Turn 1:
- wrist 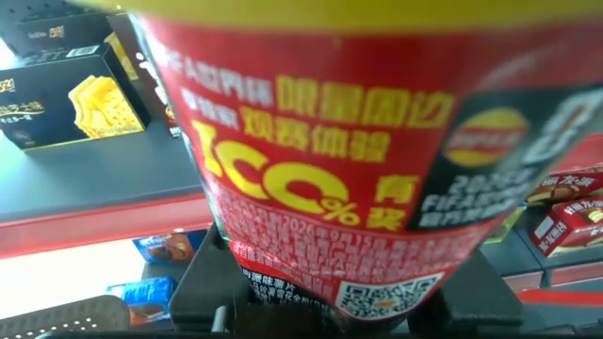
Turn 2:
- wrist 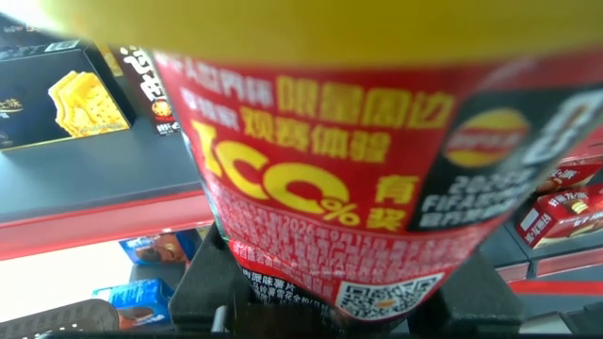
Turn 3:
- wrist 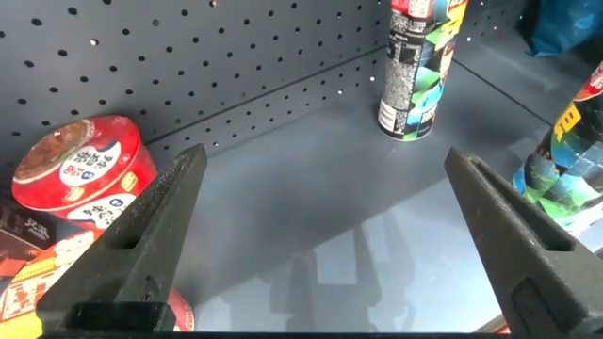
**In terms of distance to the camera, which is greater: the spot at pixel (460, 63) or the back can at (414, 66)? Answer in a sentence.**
The spot at pixel (460, 63), it's more distant.

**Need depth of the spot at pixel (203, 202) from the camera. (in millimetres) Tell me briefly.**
Somewhere near 323mm.

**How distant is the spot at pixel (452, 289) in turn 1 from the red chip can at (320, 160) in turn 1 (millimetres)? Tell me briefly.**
Straight line: 51mm.

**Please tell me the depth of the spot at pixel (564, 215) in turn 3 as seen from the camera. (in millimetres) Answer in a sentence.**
It's roughly 245mm from the lens.

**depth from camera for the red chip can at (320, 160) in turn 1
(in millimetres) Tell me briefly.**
Roughly 41mm.

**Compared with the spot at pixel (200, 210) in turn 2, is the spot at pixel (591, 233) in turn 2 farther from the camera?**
yes

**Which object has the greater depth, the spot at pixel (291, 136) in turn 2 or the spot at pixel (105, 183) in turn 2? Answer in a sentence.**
The spot at pixel (105, 183) in turn 2, it's more distant.

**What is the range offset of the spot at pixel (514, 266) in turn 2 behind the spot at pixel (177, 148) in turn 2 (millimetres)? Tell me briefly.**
by 296mm

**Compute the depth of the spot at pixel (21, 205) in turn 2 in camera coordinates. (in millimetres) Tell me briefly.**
306mm.

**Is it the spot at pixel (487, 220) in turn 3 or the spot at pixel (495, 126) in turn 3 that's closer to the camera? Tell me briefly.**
The spot at pixel (487, 220) in turn 3, I think.

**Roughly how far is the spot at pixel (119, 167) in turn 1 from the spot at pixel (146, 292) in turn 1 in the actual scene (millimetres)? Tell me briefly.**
About 359mm apart.

